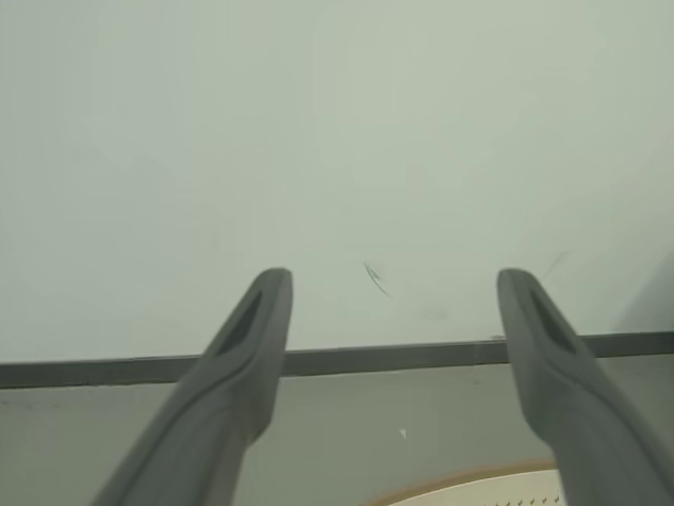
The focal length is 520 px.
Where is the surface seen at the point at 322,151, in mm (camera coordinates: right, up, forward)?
(-17, 118, 602)

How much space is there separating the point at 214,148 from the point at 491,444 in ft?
1.632

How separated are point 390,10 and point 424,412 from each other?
0.508 m

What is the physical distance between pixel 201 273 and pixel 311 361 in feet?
0.667

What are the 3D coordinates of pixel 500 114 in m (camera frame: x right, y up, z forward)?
(0.188, 0.160, 0.575)

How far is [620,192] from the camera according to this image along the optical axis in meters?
0.631

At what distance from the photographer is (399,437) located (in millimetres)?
682

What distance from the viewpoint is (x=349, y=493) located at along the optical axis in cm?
61.8

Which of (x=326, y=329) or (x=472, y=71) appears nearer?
(x=472, y=71)

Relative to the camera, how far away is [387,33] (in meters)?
0.528

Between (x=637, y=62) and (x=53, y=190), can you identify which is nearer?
(x=637, y=62)

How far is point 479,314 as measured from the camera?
2.456ft

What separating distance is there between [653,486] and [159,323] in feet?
2.421

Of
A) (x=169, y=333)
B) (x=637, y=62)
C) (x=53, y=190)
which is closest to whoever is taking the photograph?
(x=637, y=62)

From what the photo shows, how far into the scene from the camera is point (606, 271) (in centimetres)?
70.6

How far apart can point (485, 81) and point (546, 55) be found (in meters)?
0.073

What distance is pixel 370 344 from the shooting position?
2.544 ft

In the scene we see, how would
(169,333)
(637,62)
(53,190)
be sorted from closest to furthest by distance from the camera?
(637,62), (53,190), (169,333)

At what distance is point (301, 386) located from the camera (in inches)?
29.70

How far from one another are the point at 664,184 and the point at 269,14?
52.6cm

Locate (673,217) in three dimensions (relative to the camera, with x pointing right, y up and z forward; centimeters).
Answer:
(45.5, 4.6, 65.4)

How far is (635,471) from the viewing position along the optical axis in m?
0.063
